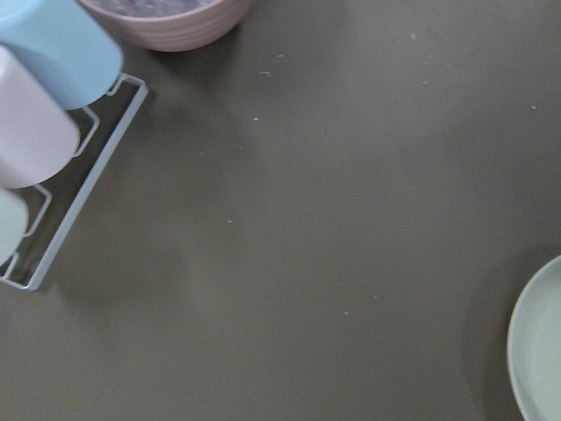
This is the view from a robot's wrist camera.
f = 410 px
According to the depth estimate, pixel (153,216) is 39 centimetres from the camera.
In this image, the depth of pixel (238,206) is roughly 39 centimetres.
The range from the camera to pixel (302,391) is 35 centimetres.
